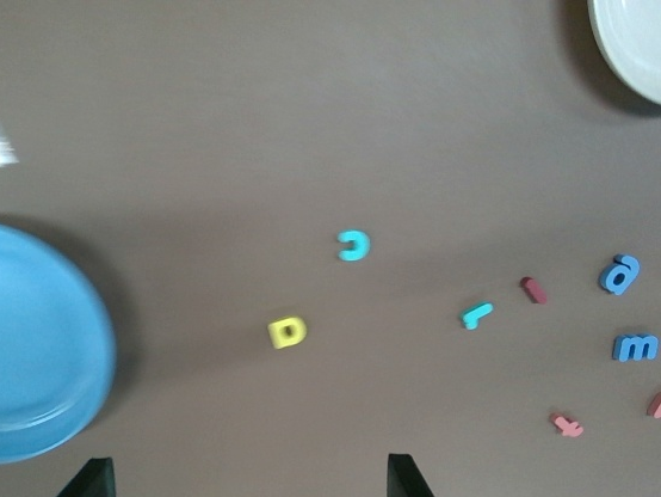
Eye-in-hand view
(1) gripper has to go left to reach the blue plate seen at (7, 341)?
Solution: yes
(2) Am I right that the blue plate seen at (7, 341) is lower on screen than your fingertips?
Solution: no
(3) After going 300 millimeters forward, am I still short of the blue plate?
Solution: no
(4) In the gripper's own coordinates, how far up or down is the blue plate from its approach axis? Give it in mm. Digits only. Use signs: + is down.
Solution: -4
